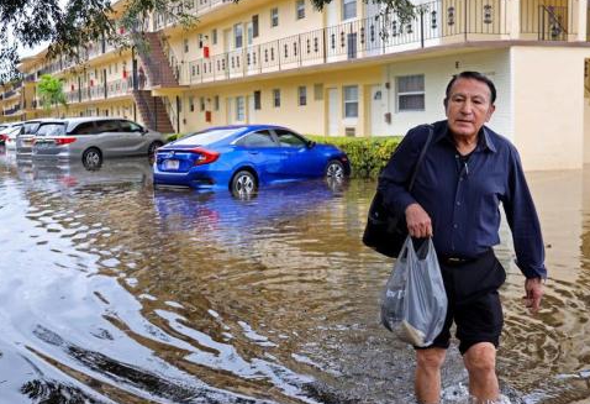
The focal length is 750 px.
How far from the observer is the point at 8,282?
766 centimetres

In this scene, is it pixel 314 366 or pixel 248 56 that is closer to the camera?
pixel 314 366

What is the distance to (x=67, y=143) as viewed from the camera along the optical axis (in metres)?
25.1

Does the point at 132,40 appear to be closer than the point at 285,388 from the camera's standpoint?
No

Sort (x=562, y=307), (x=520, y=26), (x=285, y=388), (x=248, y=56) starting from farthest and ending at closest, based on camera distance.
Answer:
(x=248, y=56)
(x=520, y=26)
(x=562, y=307)
(x=285, y=388)

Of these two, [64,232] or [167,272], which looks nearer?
[167,272]

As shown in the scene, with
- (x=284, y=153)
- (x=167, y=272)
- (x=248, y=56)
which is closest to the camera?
(x=167, y=272)

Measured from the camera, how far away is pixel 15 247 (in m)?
9.55

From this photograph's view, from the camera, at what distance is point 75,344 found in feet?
18.3

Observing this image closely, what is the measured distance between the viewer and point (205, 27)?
38.0 m

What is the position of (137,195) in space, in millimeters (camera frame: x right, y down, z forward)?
(-3154, -125, 15141)

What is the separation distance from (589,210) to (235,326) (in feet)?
25.8

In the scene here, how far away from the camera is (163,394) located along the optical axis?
14.9ft

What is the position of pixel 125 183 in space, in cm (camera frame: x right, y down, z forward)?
(-404, -44, 1799)

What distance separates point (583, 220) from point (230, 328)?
22.6 ft

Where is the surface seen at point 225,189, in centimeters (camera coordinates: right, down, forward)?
(-138, -25, 1492)

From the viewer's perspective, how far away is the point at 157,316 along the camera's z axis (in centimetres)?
622

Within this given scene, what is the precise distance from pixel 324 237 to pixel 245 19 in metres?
25.2

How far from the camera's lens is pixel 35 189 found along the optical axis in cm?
1700

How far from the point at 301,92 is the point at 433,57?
28.8ft

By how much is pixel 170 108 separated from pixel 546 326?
41.2 m

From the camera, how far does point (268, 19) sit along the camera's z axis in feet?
101

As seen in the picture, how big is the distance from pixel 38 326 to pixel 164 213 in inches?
255
